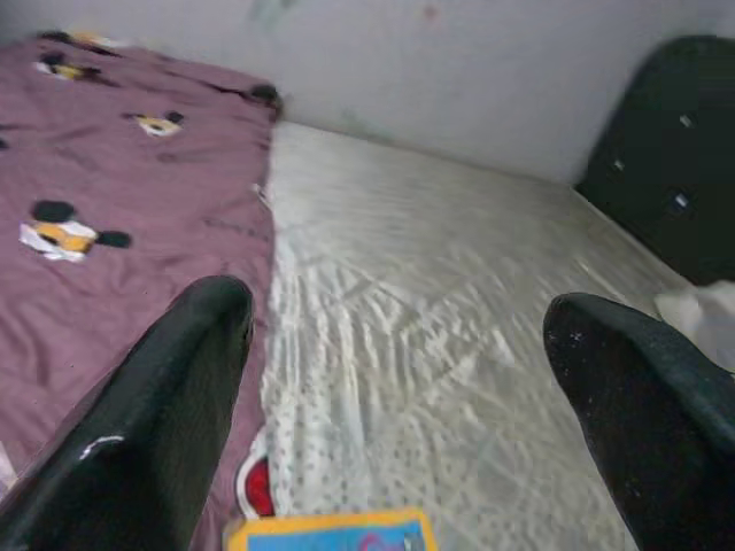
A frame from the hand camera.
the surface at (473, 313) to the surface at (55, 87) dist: 94.5 centimetres
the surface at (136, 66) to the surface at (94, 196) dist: 57.8 centimetres
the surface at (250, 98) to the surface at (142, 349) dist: 123.0 centimetres
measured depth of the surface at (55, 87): 95.1 centimetres
